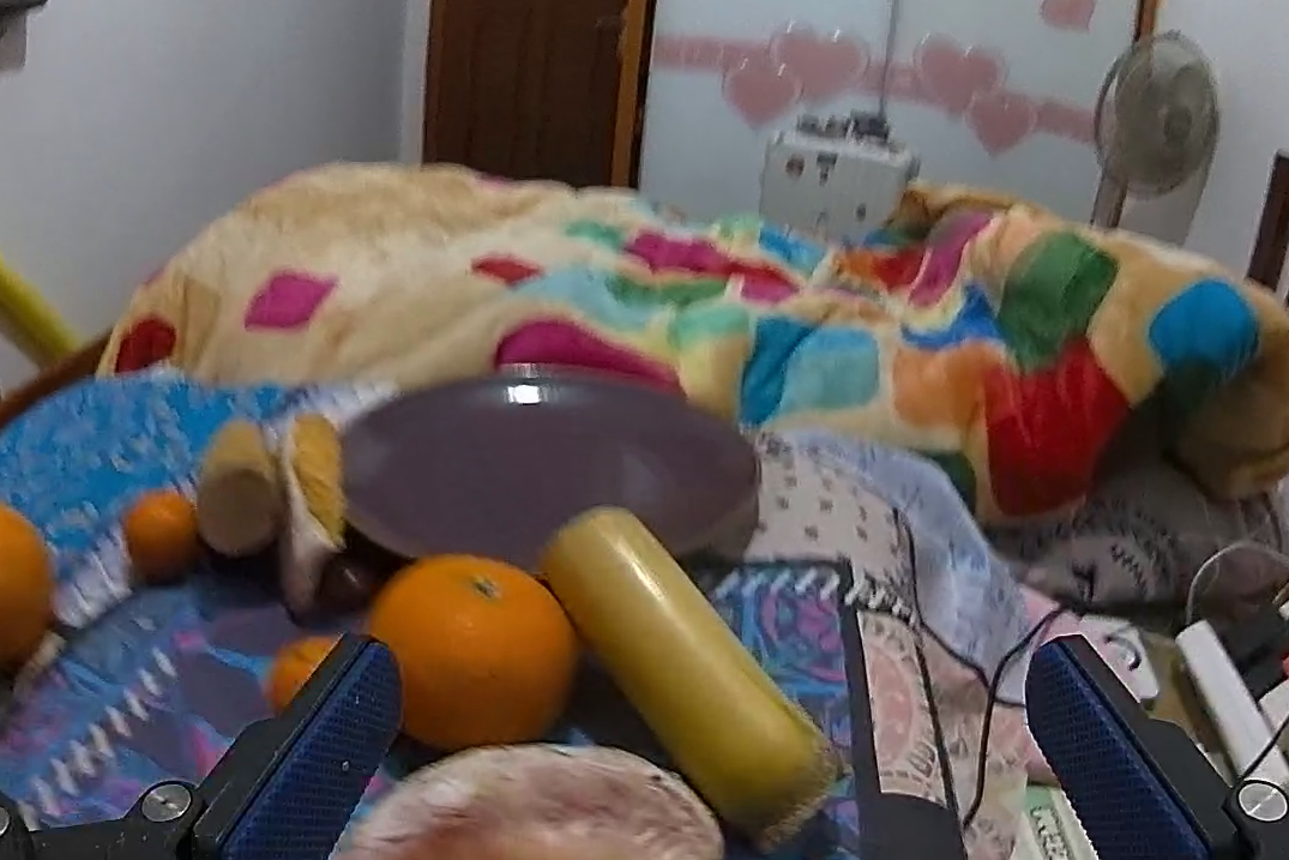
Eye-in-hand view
Is the yellow cylinder-shaped fruit near (687, 677) the wrong answer to 'which is more to the left in this image, the yellow cylinder-shaped fruit near (687, 677) or the orange near (474, 647)?' -> yes
With x increasing rightward in the image, would sorting the list [the orange near (474, 647), the yellow cylinder-shaped fruit near (687, 677)] by ascending x leave it unchanged? -> yes
